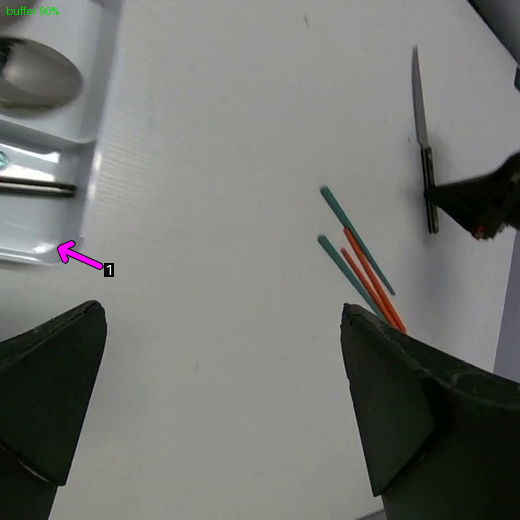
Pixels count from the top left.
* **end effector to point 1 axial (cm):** 9.8
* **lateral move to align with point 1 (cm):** left by 10.9
